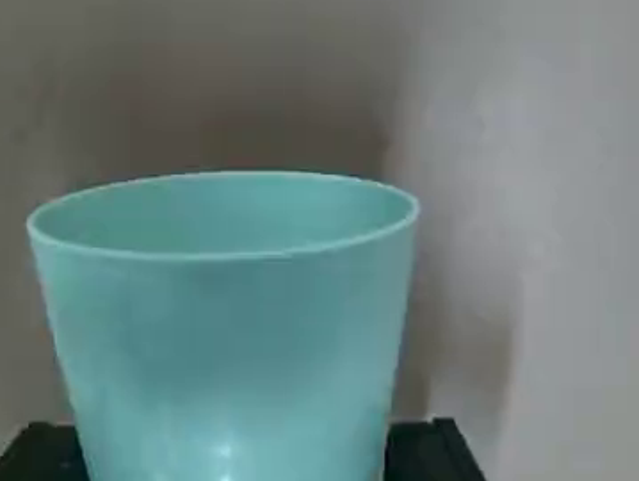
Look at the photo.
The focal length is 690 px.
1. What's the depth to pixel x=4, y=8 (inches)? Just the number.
6.6
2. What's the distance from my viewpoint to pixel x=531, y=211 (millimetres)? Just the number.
173
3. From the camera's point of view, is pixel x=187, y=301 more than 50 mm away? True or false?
true
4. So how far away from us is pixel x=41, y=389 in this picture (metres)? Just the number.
0.182
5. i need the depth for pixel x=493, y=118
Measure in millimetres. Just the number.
170
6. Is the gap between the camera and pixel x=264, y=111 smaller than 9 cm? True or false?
false
